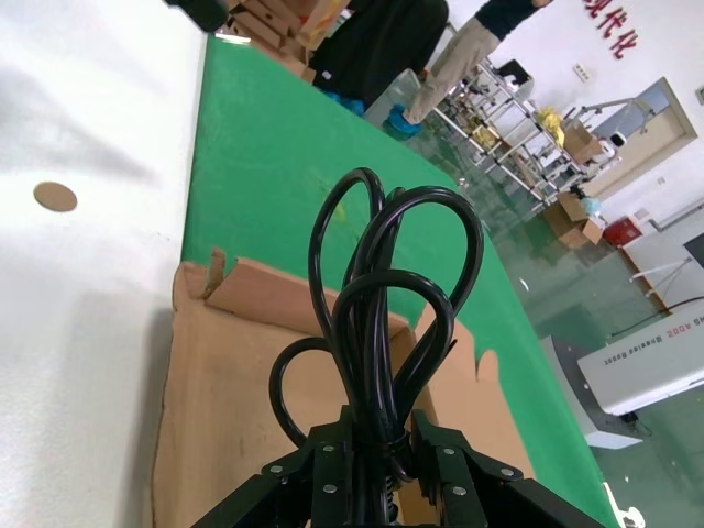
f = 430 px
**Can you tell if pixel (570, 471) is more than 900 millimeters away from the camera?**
No

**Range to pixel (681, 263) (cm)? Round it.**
594 centimeters

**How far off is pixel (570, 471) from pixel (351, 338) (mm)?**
533 millimeters

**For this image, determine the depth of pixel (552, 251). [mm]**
4434 millimeters

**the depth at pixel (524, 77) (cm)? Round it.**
407 centimeters

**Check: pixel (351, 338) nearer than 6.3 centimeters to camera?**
No

